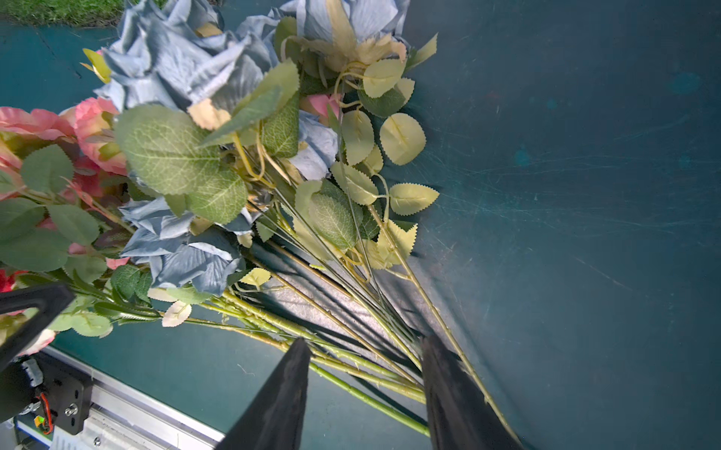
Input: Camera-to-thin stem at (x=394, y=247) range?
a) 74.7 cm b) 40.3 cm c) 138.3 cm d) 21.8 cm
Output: d) 21.8 cm
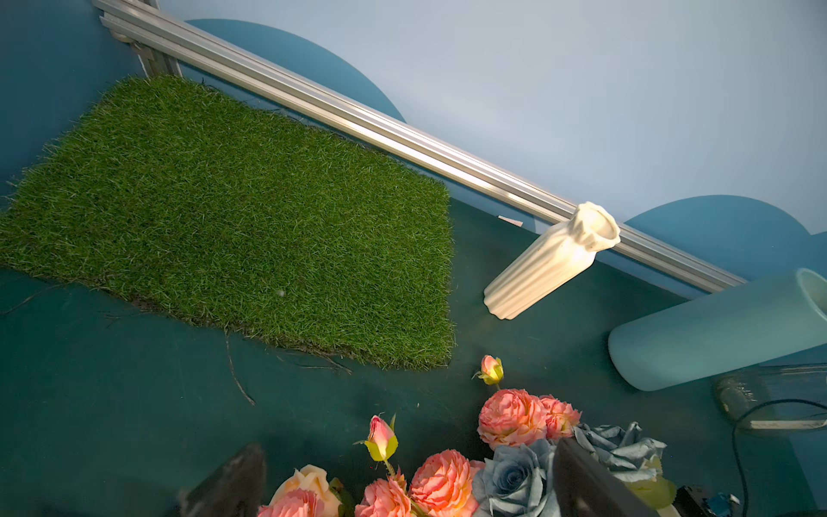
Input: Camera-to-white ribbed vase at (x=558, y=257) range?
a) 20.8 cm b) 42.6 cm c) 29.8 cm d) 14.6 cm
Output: c) 29.8 cm
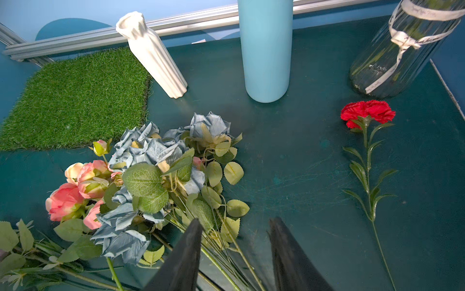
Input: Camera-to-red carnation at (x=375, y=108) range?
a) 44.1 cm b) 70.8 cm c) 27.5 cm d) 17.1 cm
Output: c) 27.5 cm
